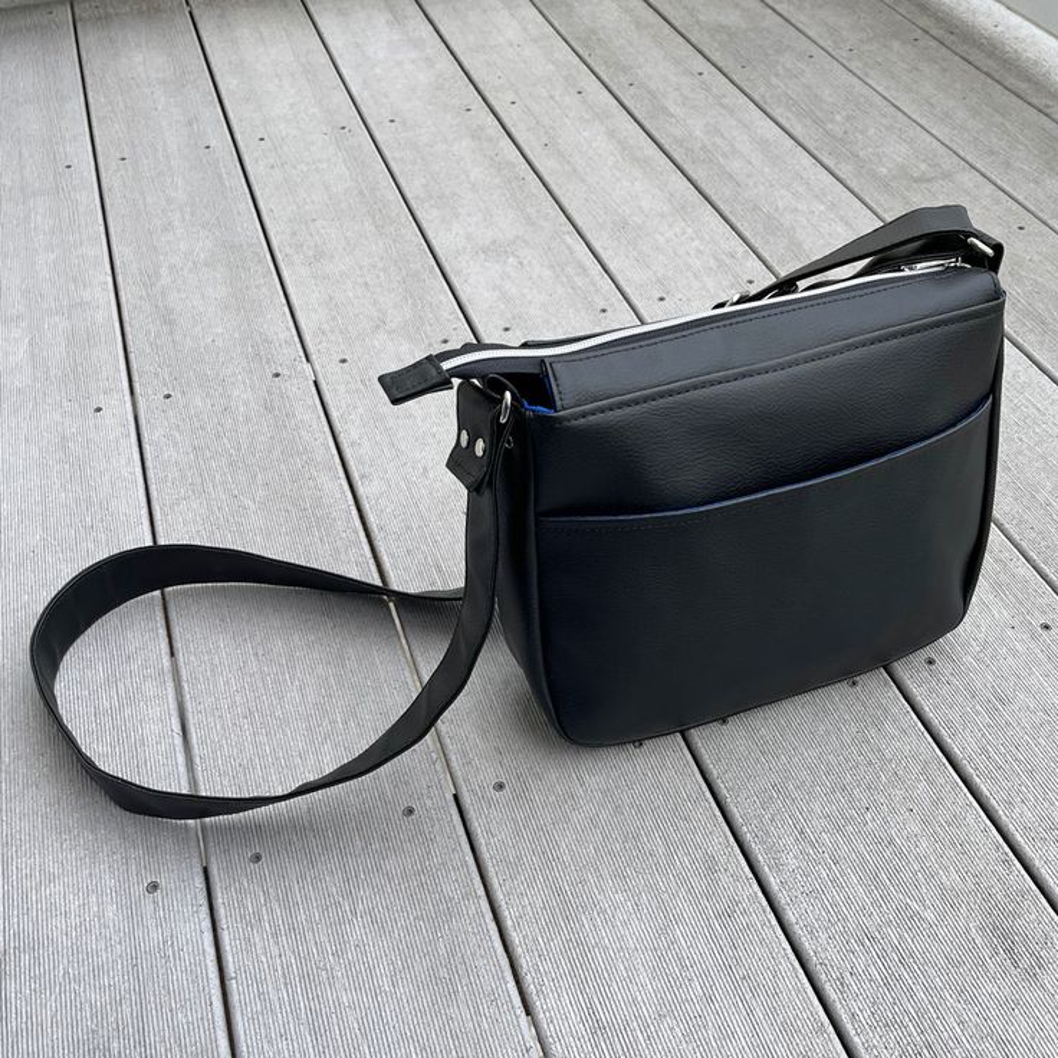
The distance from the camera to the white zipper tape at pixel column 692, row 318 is 107 centimeters.
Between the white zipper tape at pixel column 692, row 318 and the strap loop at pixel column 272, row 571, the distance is 33 centimeters.
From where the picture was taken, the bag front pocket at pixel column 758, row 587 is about 110 centimeters away.
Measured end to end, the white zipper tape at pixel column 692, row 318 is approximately 27 centimeters.
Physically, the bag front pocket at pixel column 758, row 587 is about 25 centimeters in length.
